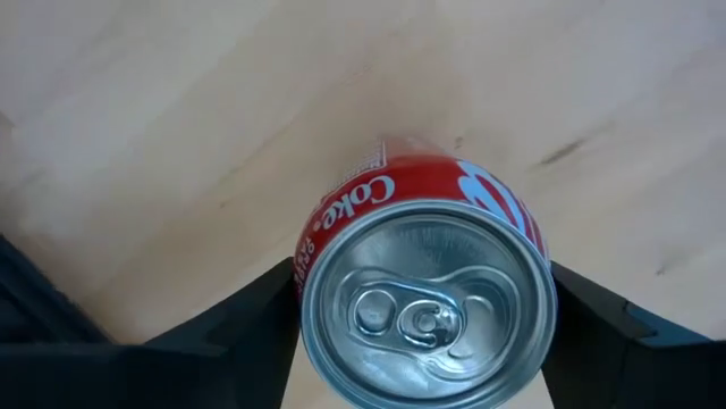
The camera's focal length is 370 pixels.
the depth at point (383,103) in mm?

189

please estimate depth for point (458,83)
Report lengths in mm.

185

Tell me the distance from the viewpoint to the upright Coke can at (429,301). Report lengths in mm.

77

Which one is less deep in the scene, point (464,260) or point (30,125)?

point (464,260)

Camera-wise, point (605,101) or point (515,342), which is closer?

point (515,342)

